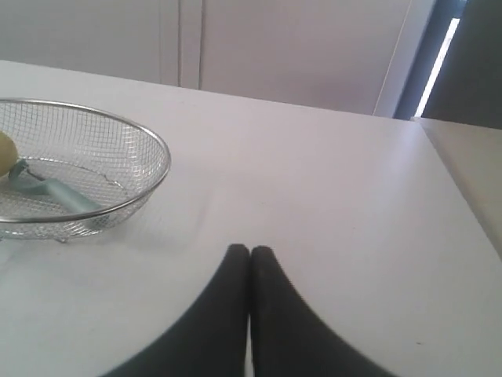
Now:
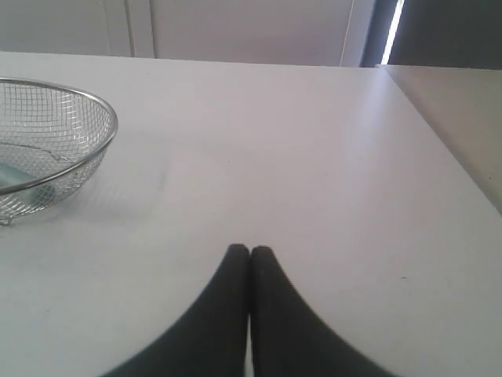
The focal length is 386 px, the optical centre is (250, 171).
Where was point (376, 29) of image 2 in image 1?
[414, 80]
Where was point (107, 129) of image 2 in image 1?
[159, 163]
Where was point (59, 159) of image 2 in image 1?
[112, 184]
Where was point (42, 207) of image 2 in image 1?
[97, 231]
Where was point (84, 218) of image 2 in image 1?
[131, 244]
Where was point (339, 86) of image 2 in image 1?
[373, 137]
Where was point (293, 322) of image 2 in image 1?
on the gripper
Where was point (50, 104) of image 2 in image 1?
[110, 133]
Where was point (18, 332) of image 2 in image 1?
[70, 346]
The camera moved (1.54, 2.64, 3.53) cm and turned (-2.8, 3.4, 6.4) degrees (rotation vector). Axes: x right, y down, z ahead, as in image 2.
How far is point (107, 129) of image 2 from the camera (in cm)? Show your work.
In image 1: (159, 163)
Lens distortion: small
Corrected for the turn = (159, 163) rotated by (2.8, -3.4, -6.4) degrees = (133, 156)
Shift in y = 156 − 129 = 27 px
Pixels from centre = 156 − 171 = -15 px
Depth = (focal length × move down − pixels from centre × move ahead) / shift = (386 × 2.64 − (-15) × 3.53) / 27 = (1019.04 − (-52.95)) / 27 = 1071.99 / 27 = 39.7 cm
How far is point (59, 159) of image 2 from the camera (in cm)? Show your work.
In image 1: (112, 184)
Lens distortion: small
Corrected for the turn = (112, 184) rotated by (2.8, -3.4, -6.4) degrees = (87, 182)
Shift in x = 87 − 59 = 28 px
Pixels from centre = 87 − 250 = -163 px
Depth = (focal length × move right − pixels from centre × move ahead) / shift = (386 × 1.54 − (-163) × 3.53) / 28 = (594.44 − (-575.39)) / 28 = 1169.83 / 28 = 41.8 cm
